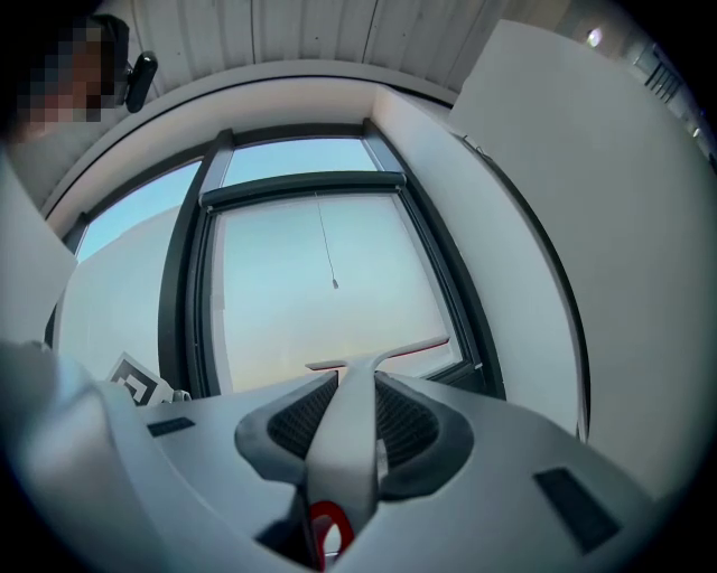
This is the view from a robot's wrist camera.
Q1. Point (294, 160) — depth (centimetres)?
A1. About 78.4cm.

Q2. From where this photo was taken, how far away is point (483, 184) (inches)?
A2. About 14.9in.

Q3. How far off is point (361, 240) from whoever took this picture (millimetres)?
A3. About 626mm.

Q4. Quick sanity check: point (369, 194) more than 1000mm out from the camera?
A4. No.

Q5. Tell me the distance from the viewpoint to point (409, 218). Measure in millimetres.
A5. About 654mm.

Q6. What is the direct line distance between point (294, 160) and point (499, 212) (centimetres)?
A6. About 99.4cm.

